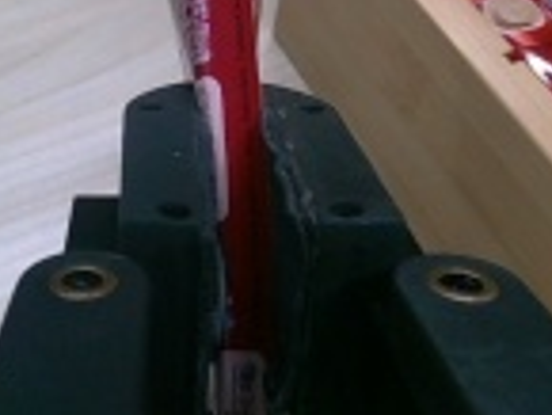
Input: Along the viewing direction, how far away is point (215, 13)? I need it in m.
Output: The depth is 0.095m.
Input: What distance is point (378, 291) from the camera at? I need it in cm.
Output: 7.9cm or so.
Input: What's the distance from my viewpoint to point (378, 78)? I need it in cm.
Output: Its depth is about 23.9cm.
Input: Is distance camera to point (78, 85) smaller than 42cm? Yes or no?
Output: Yes.
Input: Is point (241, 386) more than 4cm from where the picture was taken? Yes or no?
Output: Yes.
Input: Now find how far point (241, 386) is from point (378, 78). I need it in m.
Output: Roughly 0.162m in a straight line.
